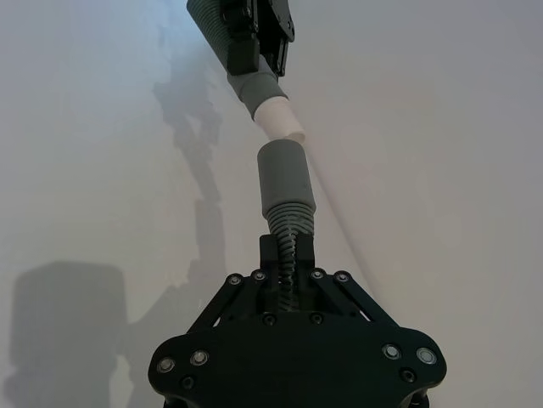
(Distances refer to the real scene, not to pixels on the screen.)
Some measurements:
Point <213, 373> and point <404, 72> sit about 60 centimeters from each other.
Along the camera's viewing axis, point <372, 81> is 61 centimeters out.
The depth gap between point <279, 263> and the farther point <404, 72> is 41 centimeters.
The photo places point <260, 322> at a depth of 12 centimeters.
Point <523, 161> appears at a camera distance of 46 centimeters.
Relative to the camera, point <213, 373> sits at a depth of 10 centimeters.
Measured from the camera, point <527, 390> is 42 centimeters away.
